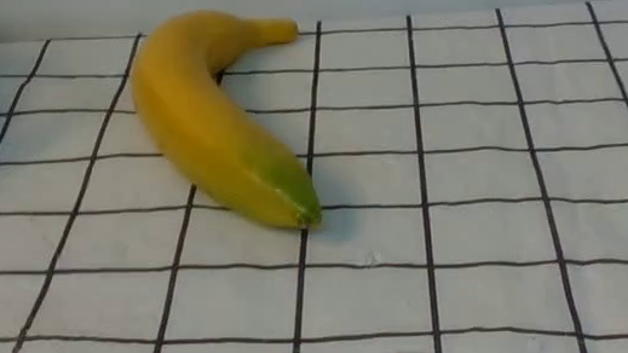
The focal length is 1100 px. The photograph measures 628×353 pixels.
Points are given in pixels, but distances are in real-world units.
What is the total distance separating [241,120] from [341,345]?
0.123m

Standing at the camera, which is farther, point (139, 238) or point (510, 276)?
point (139, 238)

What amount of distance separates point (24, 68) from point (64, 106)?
0.054 meters

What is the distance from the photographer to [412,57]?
0.562 meters

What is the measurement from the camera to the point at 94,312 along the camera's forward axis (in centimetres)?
40.8

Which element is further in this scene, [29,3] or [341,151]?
[29,3]

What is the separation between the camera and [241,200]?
442mm

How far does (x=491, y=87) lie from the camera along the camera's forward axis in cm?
52.9

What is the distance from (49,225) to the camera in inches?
17.93

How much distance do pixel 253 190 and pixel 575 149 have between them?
145 millimetres

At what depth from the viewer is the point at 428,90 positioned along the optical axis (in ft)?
1.742

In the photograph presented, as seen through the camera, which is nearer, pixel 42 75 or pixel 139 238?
pixel 139 238

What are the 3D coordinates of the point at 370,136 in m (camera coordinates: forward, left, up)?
(0.499, -0.026, 0.019)

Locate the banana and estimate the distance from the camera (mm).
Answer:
(212, 123), 457 mm

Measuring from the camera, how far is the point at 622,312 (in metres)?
0.387

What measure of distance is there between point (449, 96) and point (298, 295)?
160 mm

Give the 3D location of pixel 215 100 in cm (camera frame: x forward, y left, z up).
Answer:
(47.3, 4.2, 3.3)

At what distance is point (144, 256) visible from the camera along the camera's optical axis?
0.433 meters
